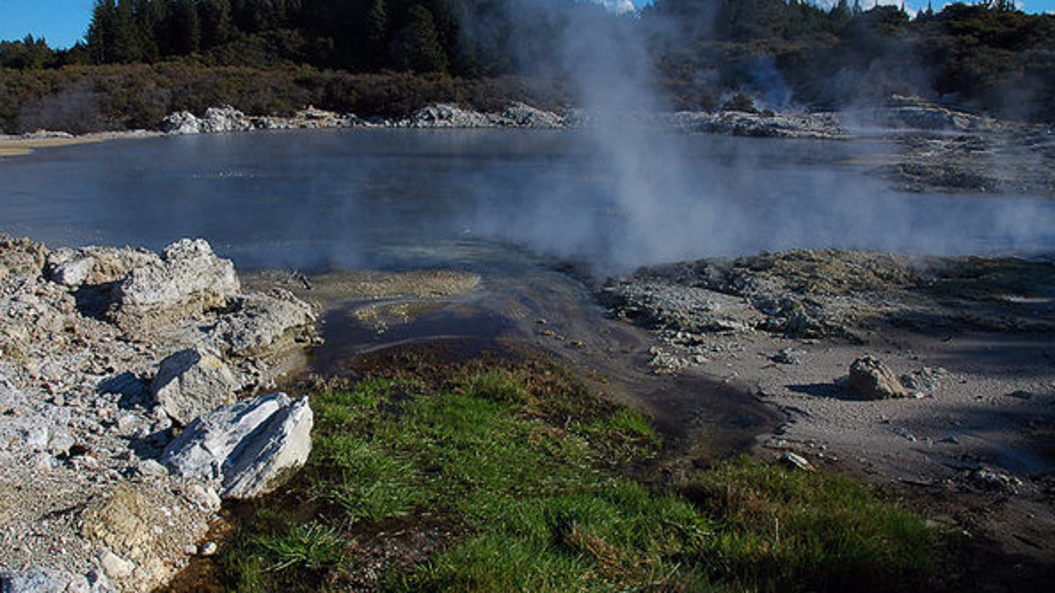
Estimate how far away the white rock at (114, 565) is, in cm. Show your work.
Opposite edges: (98, 555), (131, 574)
Real size ≈ 21.4 cm
Size in the image = √((131 - 98)² + (574 - 555)²) = 38 px
Focal length ≈ 750 px
Depth = focal length × real size / size in the image = 750 × 21.4 / 38 = 422.4 cm
